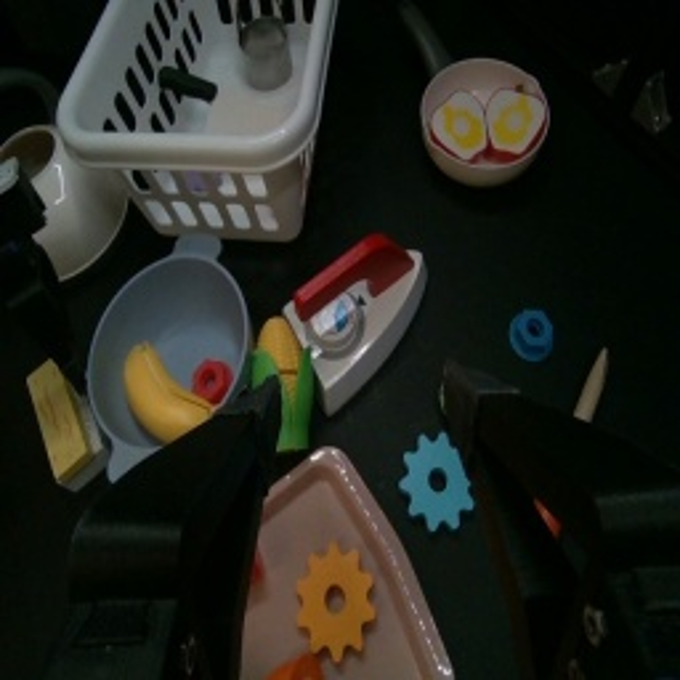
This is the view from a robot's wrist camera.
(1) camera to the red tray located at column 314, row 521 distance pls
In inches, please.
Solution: approx. 11.5 in
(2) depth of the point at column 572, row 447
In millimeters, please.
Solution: approx. 86 mm
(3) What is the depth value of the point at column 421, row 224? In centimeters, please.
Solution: approx. 39.4 cm
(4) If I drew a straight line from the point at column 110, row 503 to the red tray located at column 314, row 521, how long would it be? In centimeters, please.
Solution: approx. 22.9 cm
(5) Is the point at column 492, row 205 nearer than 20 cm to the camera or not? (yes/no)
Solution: no
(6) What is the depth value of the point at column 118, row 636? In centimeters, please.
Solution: approx. 6.7 cm
